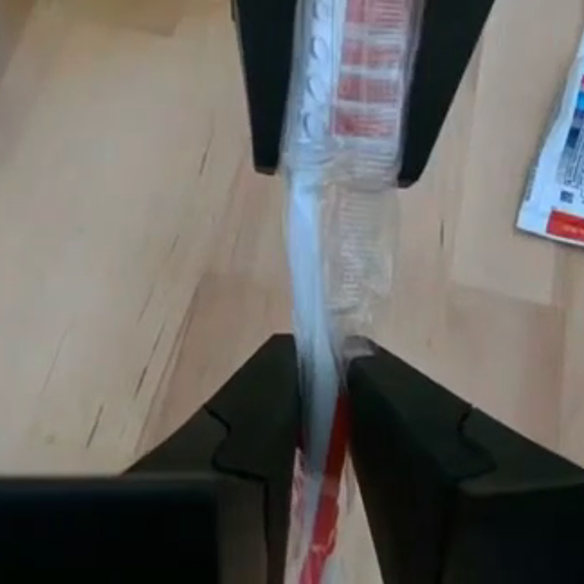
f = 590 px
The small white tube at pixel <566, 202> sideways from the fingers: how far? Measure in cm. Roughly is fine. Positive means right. 11
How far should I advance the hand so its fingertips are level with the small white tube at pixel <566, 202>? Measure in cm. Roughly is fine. 13
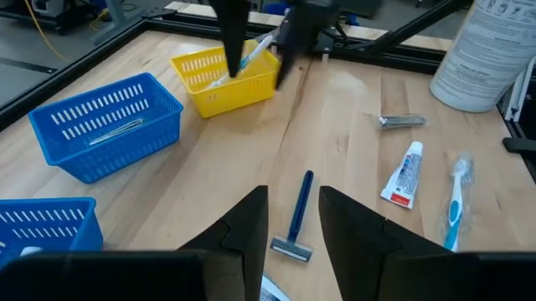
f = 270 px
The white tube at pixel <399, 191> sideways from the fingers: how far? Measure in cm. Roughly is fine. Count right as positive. 14
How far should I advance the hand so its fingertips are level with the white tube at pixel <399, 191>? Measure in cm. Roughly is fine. 19
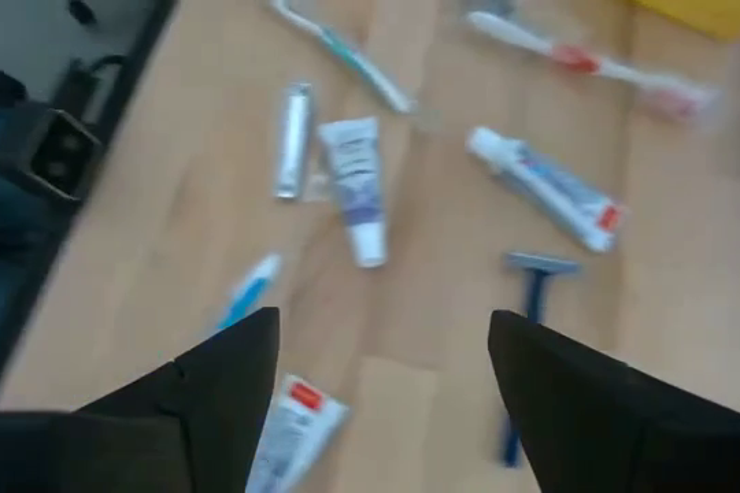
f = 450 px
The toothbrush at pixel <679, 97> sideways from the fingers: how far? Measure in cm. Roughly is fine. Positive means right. 20
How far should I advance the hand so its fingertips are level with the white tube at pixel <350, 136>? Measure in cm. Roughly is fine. 19
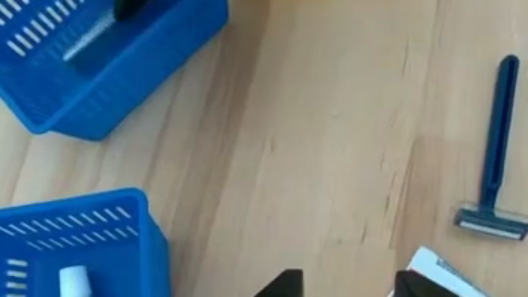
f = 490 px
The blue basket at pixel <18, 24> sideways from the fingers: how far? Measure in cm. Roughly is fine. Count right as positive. -20
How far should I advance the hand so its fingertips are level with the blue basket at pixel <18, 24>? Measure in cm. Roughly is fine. 25
